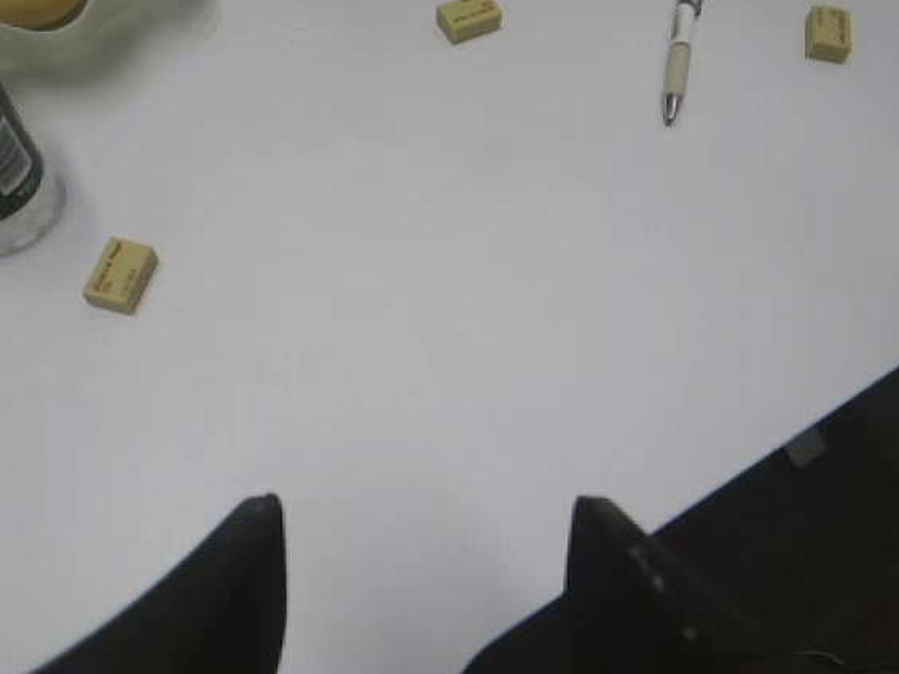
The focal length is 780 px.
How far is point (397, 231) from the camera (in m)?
0.391
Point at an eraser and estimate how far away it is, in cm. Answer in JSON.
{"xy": [123, 276], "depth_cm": 36.0}
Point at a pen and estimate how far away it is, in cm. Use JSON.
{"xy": [679, 54], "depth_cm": 44.6}
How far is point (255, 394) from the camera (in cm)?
34.7
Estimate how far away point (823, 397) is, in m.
0.358
